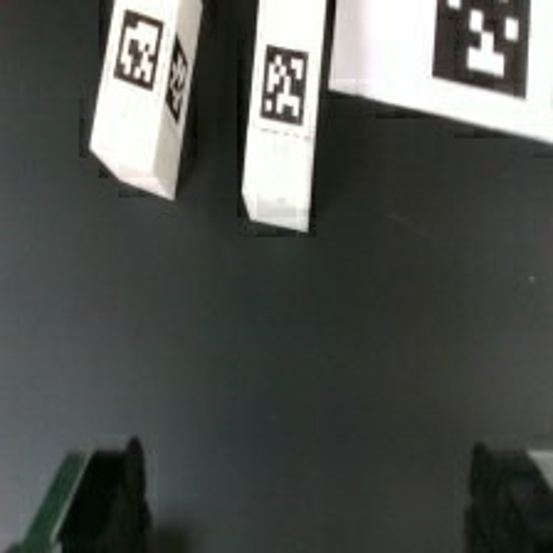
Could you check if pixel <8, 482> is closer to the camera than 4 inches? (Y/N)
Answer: N
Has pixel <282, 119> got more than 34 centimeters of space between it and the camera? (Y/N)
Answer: N
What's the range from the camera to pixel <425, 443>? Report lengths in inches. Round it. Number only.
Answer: 8
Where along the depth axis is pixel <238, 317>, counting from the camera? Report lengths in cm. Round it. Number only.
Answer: 20
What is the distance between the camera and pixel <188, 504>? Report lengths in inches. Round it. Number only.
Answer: 8
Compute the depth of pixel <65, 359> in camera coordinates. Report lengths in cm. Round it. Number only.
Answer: 20
